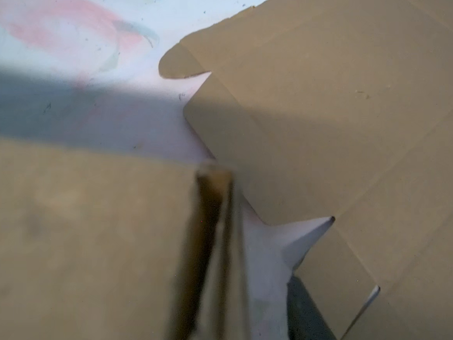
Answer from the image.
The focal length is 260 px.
Along the line the hand is pointing, how far ahead of the fingertips does the box @ (367, 116) lie (m)? Roughly is fine. Tell me briefly. -> Estimated 0.16m.
To center the gripper on the box @ (367, 116), go left or right? Tell me briefly. -> I'm going with right.
